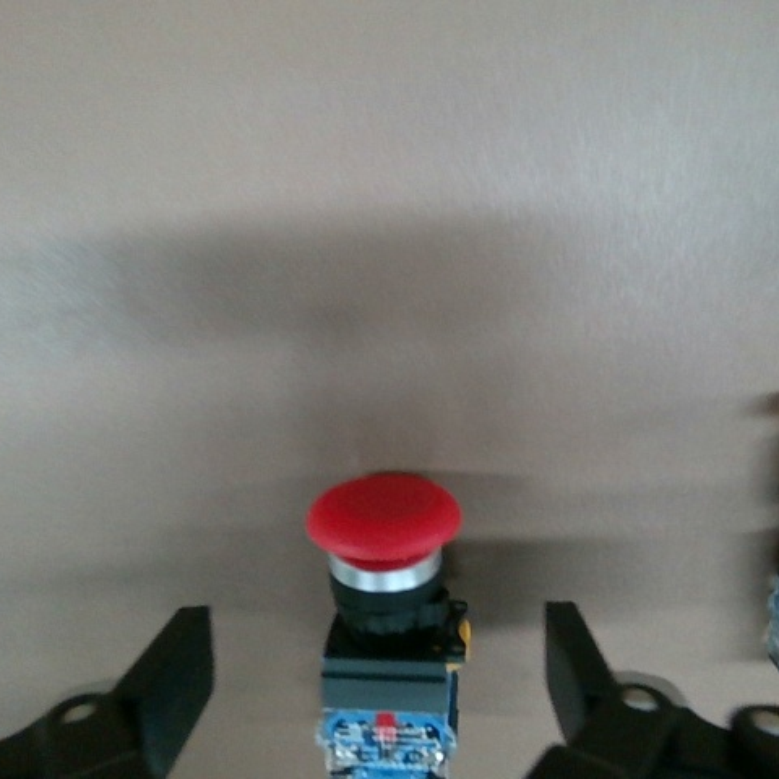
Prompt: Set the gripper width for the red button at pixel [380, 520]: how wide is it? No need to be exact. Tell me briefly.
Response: Around 0.04 m across.

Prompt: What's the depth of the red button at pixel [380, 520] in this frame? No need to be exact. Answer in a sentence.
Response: It's 0.15 m away.

